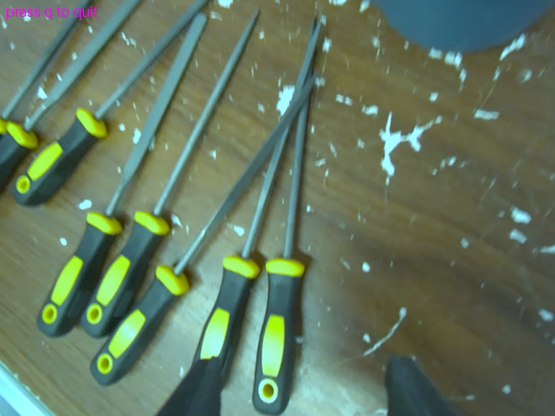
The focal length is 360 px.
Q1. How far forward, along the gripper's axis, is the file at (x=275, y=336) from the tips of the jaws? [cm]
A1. Around 4.9 cm

